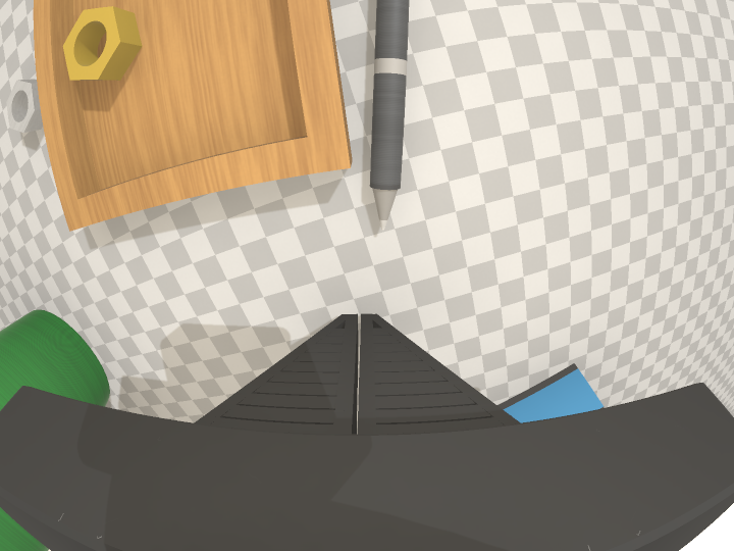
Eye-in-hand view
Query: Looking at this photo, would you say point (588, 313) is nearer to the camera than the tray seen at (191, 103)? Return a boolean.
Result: False
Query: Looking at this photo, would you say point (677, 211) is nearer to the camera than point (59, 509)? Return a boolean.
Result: False
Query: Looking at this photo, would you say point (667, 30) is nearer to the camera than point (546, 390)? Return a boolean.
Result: True
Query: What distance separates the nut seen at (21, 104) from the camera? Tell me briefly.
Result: It's about 6.4 centimetres away.
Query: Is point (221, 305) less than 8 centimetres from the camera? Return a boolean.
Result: False
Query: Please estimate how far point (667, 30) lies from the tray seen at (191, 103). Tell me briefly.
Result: That's roughly 14.3 centimetres.
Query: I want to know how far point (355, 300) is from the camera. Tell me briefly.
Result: Its depth is about 10.0 centimetres.
